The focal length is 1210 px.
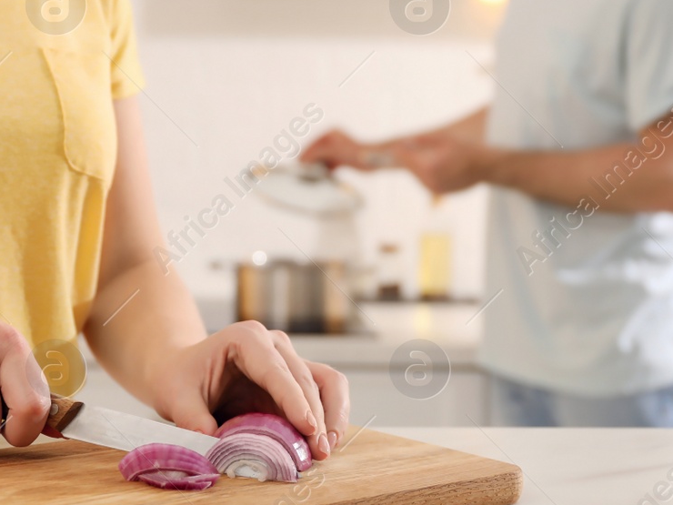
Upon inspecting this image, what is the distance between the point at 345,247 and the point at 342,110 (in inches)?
12.6

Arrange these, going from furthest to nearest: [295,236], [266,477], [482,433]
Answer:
1. [295,236]
2. [482,433]
3. [266,477]

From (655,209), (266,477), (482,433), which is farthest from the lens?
(655,209)

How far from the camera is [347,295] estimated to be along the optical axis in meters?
2.28

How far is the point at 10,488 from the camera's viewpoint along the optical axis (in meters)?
0.71

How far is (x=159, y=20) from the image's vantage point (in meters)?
2.59

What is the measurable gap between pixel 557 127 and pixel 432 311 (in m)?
0.70

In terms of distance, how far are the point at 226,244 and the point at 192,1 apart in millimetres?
536

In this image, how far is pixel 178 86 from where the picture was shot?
260 centimetres

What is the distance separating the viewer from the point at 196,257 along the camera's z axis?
2.62 m

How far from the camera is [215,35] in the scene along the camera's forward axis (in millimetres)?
2604

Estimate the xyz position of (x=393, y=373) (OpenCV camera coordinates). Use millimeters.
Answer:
(97, 209, 2125)

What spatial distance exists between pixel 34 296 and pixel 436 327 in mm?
1359

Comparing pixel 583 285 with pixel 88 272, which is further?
pixel 583 285

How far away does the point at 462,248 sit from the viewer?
269 cm

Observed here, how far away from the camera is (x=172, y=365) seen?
908 millimetres

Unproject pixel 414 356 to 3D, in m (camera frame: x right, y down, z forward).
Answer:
(0.13, 0.18, 2.13)

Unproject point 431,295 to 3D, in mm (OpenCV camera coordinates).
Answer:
(200, 90, 2594)

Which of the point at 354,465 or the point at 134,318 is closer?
the point at 354,465

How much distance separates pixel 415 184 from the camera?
2671 mm

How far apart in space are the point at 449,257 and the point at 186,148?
616 mm

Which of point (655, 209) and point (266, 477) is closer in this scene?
point (266, 477)

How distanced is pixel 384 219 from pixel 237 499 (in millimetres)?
1993
